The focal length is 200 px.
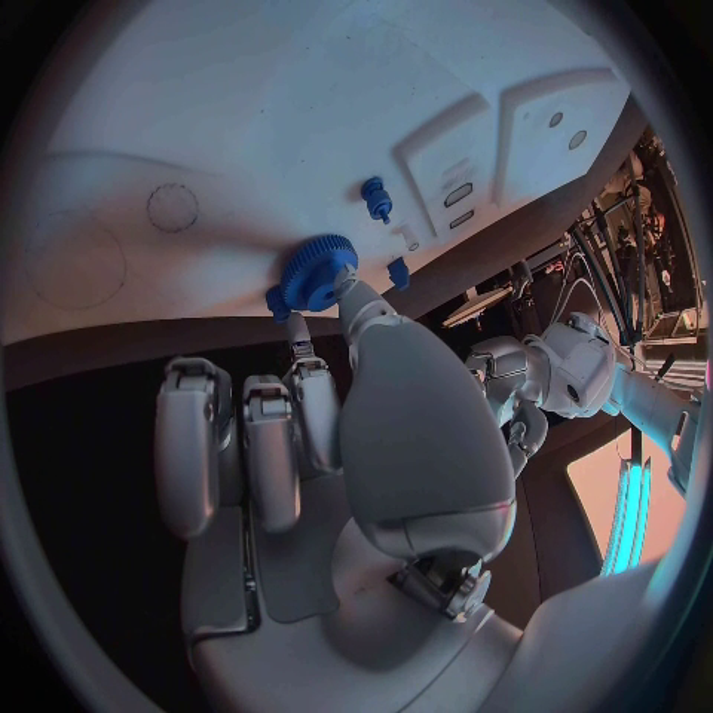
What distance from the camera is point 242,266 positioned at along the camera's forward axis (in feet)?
0.370

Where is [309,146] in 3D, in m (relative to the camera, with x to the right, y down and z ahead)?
(-0.017, -0.070, 0.065)

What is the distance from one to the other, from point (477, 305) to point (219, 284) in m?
1.601

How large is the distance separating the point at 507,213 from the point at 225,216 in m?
0.262

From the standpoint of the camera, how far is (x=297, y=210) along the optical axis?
9.5 cm

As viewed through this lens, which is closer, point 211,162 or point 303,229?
point 211,162

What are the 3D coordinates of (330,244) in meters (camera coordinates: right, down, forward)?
(-0.013, -0.058, 0.122)

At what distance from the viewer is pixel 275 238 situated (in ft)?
0.347

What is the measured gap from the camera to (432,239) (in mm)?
179

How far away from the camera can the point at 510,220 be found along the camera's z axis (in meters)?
0.184

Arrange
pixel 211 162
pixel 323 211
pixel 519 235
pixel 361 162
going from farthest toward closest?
pixel 519 235
pixel 323 211
pixel 361 162
pixel 211 162

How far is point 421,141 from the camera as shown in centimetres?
7.3

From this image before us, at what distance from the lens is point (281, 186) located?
7.7 cm

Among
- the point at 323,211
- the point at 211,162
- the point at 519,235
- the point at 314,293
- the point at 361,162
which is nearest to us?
the point at 211,162

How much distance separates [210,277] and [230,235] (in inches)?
1.28

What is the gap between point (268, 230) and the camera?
0.322ft

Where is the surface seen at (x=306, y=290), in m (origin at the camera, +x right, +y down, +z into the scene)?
(-0.031, -0.037, 0.137)

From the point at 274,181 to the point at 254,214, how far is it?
0.018 meters

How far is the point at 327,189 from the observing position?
9.0 centimetres

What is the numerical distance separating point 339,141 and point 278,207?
40mm

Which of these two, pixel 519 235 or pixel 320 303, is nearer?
pixel 320 303

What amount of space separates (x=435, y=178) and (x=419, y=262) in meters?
0.130

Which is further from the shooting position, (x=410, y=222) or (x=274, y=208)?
(x=410, y=222)
